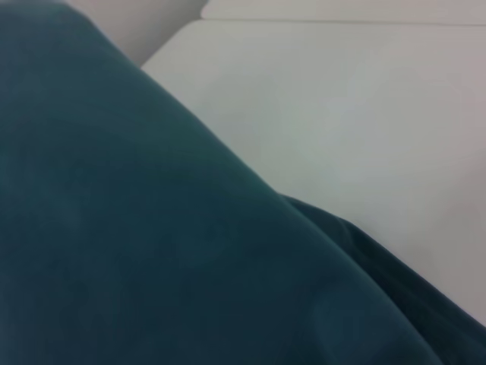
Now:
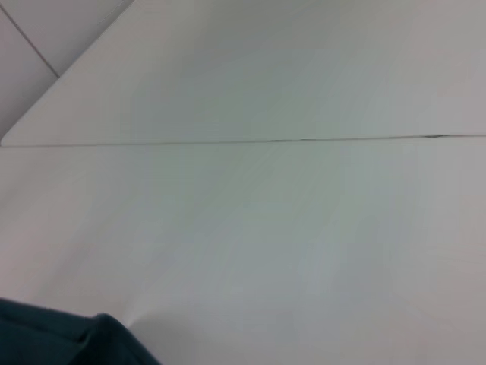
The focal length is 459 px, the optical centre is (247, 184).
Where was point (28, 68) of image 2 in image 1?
out of view
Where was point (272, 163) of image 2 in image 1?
out of view
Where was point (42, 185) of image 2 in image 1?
[281, 73]
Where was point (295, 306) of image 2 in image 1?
out of view
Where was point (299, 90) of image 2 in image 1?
out of view
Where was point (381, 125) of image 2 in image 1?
out of view
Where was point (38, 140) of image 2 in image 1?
[256, 15]
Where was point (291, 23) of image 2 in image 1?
out of view
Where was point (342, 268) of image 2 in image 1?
out of view
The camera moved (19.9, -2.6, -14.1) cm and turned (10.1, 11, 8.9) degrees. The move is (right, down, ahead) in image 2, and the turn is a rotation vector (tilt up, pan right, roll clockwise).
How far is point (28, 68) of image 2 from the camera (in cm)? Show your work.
In image 1: out of view, so can't triangulate
Depth by eye ≈ 84.9 cm
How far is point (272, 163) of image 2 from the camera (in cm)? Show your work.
In image 1: out of view, so can't triangulate
Depth by eye ≈ 42.1 cm
